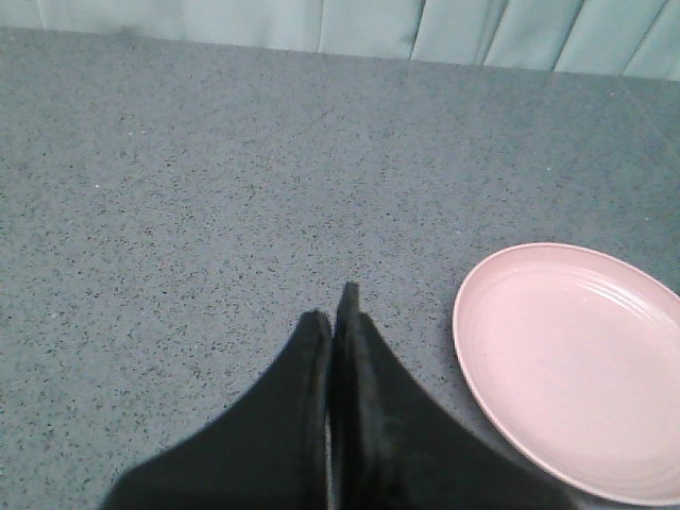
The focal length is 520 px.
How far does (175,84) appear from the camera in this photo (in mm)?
572

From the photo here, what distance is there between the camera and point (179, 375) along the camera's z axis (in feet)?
1.111

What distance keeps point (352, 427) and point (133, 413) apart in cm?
27.7

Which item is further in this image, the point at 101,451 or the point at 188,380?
the point at 188,380

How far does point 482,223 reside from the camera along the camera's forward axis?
469 mm

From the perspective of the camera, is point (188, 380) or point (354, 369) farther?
point (188, 380)

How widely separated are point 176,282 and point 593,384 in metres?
0.305

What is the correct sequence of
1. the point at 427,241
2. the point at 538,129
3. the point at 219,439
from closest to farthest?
the point at 219,439 → the point at 427,241 → the point at 538,129

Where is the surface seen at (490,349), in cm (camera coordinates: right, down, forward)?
(10.6, 8.3, 37.1)

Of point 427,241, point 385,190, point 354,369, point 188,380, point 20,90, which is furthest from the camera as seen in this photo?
point 20,90

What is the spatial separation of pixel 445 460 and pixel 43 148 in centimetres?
51.1

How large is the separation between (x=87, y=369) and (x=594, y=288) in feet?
1.232

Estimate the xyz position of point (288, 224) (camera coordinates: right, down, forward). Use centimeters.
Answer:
(-4.5, -0.6, 44.3)

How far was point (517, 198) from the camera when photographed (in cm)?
50.0

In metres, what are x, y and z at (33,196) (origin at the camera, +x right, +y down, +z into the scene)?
(-0.254, -0.029, 0.435)

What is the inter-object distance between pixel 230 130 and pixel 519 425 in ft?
1.220

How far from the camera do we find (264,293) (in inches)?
15.37

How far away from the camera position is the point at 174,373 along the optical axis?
13.34 inches

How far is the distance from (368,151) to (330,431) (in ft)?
1.436

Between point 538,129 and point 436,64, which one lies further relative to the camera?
point 436,64

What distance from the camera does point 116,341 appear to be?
1.151 ft

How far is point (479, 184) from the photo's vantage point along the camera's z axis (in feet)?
1.670

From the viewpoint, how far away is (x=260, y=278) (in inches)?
15.73
